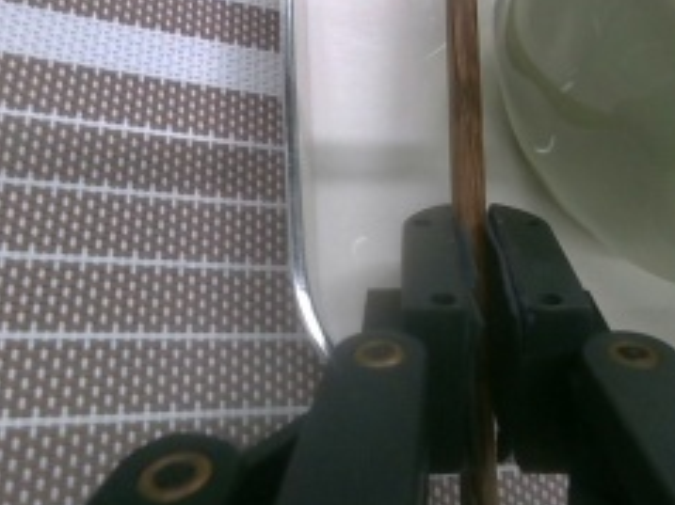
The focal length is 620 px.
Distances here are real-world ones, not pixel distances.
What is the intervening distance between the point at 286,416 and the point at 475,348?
45 mm

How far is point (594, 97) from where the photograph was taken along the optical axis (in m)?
0.094

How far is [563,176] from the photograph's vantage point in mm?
117

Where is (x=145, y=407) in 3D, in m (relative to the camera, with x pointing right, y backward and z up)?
(-0.030, -0.103, -0.025)

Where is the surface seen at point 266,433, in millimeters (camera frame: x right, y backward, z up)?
(-11, -107, -30)

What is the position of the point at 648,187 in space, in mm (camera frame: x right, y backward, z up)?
(52, -97, 11)

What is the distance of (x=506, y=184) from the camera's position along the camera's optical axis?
5.38 inches

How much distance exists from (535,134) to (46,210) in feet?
0.293

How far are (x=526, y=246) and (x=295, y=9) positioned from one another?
80 millimetres

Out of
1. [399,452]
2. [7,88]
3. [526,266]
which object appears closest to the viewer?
[399,452]

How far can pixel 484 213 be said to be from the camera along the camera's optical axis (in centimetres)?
10.6

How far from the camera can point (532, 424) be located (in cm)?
7.6

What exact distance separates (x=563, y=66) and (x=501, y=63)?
24mm

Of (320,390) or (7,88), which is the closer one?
(320,390)

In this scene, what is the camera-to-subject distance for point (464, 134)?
11.7 centimetres

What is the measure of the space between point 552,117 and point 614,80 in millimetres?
20

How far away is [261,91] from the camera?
0.128m

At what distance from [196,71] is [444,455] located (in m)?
0.088

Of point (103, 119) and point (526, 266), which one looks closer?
point (526, 266)

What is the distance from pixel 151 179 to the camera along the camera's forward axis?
0.115 meters

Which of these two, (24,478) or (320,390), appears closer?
(320,390)

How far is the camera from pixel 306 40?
0.133 meters

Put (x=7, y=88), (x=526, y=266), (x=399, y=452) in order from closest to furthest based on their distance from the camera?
(x=399, y=452)
(x=526, y=266)
(x=7, y=88)
